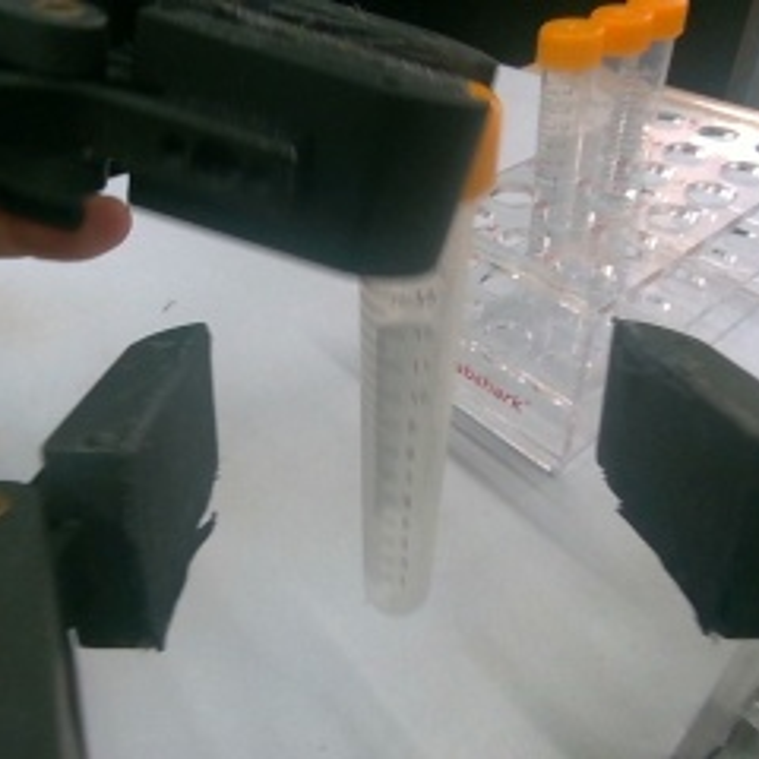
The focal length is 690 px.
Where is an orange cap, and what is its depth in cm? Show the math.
Pixel: (567, 36)
Opposite edges: (539, 44), (602, 44)
Apparent size = 602 - 539 = 63 px
Real size ≈ 2.0 cm
Distance = focal length · real size / apparent size = 690 · 2.0 / 63 = 21.9 cm
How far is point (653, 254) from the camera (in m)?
0.214
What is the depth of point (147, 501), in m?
0.074
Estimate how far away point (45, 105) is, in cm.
7.2
